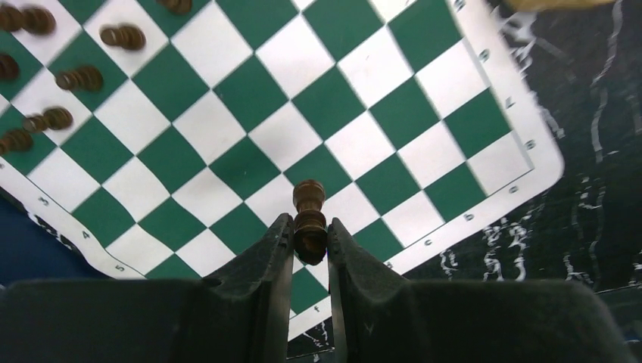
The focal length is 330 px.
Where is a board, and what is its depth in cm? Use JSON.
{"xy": [362, 94], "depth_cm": 21.5}
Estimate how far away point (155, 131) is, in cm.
22.1
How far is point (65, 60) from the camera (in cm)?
20.3
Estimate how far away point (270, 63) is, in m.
0.206
